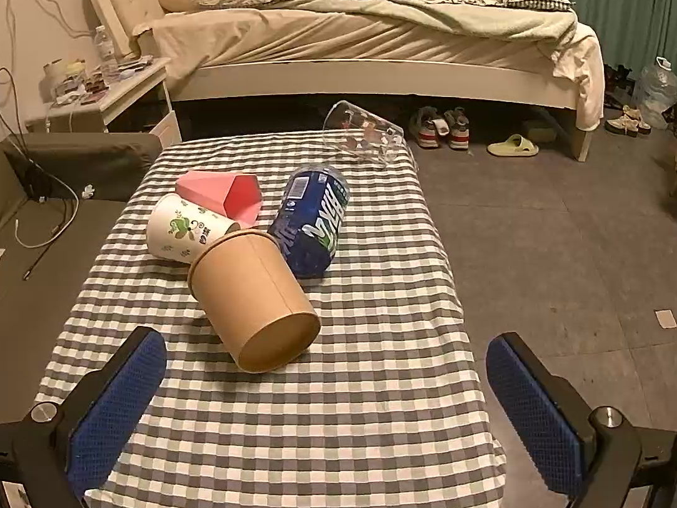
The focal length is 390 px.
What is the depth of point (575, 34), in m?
1.146
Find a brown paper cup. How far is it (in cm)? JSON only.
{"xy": [257, 307], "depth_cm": 26.3}
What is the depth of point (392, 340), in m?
0.315
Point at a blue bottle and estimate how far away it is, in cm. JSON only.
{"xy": [305, 228], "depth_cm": 34.2}
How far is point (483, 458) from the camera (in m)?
0.224
